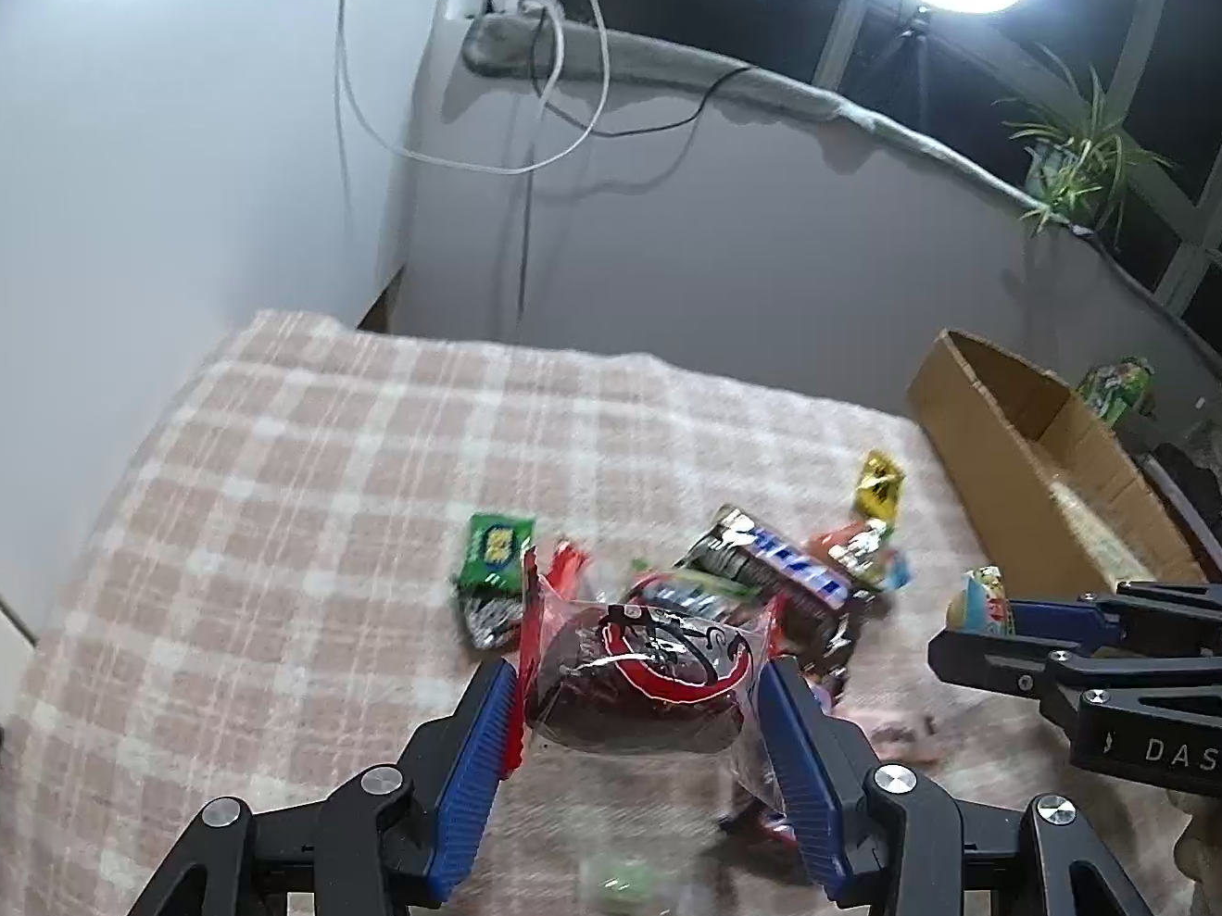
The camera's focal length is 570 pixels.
Q: Would a person carrying the dark round snack over to the spider plant have to move it toward the right or the left side of the photo?
A: right
Q: Which side of the green packet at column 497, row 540 is the spider plant on in the image, left or right?
A: right
Q: Camera-relative depth: does the green packet move closer or farther to get to the dark round snack?
A: closer
Q: left or right: which way does the dark round snack go to reach the cardboard box at column 1027, row 457?
A: right
Q: Relative to where the green packet is in the frame, is the dark round snack up or down?
A: down
Q: Can you tell me if the dark round snack is too wide for a gripper that opens to 5 cm? Reply YES or NO.
A: NO
Q: If the robot picked up the green packet, which way would it have to carry it in the image to reach the spider plant, down or up?
A: up
Q: With respect to the camera, is the cardboard box at column 1027, row 457 moved farther or closer when it's brought to the dark round snack?
A: closer
